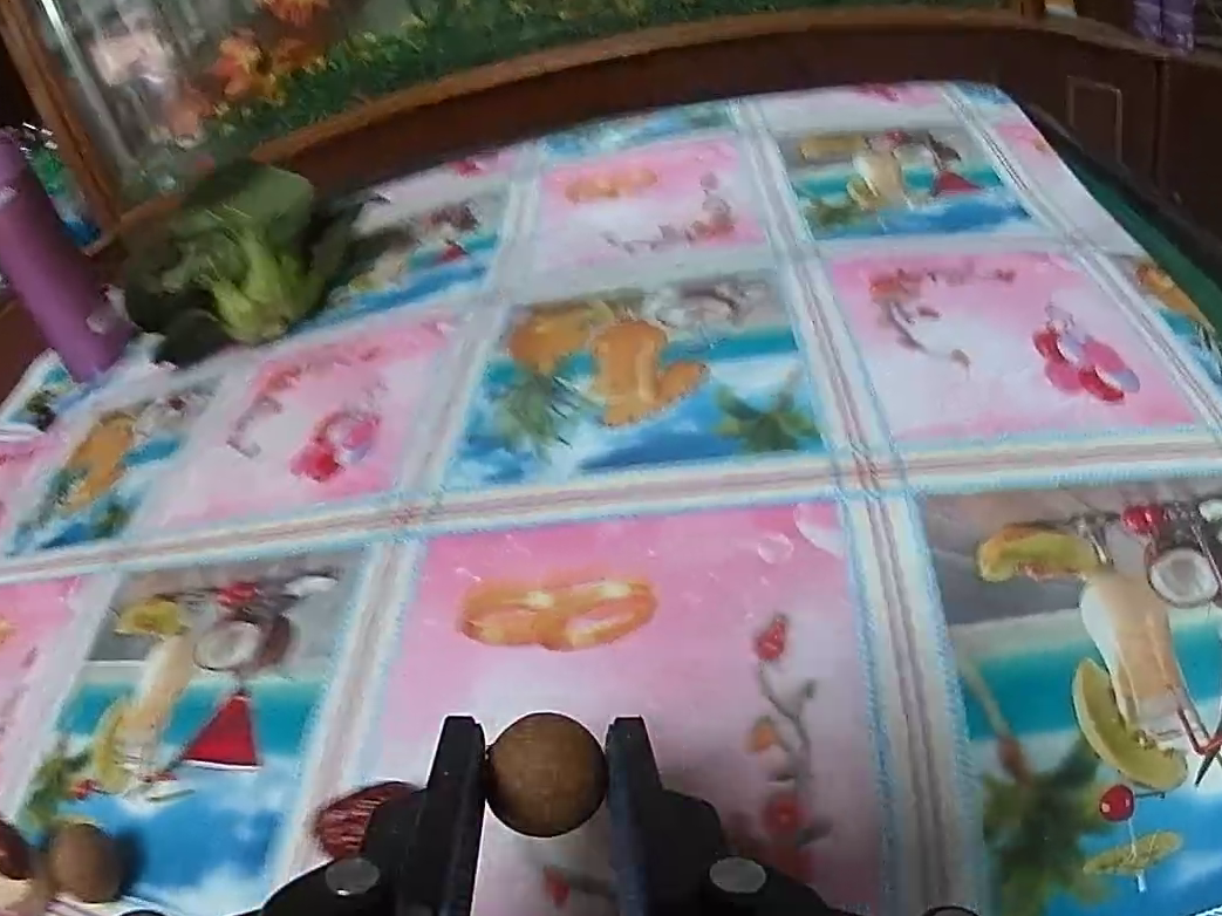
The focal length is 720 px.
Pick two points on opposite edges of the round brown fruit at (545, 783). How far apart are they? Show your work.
Actual size: about 2.1 cm
Edges: (545, 712), (545, 836)
Size in pixels = 836 - 712 = 124 px
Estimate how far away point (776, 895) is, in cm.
7.3
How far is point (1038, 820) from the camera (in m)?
0.119
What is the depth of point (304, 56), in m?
1.014
